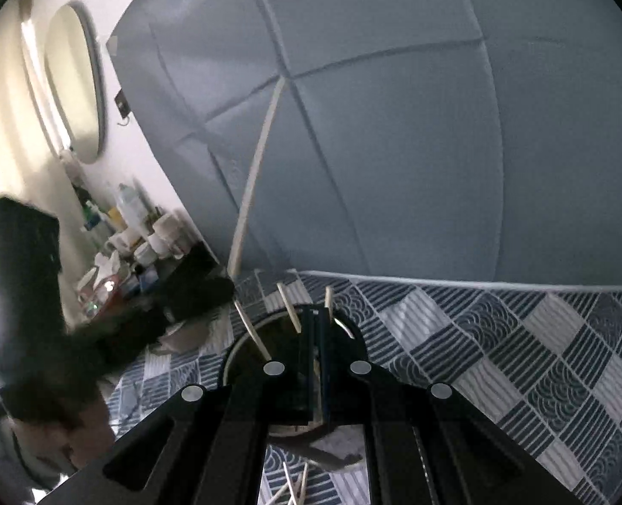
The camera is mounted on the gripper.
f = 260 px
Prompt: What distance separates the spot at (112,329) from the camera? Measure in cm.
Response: Maybe 8.0 cm.

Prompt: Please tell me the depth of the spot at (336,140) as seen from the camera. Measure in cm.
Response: Maybe 28.2 cm.

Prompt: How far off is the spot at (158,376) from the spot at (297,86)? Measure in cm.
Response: The distance is about 51.8 cm.

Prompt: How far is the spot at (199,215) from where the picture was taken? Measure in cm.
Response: I'd say 53.3 cm.

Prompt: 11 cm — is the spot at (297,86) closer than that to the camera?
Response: Nope

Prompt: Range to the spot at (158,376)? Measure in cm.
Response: The depth is 39.1 cm.

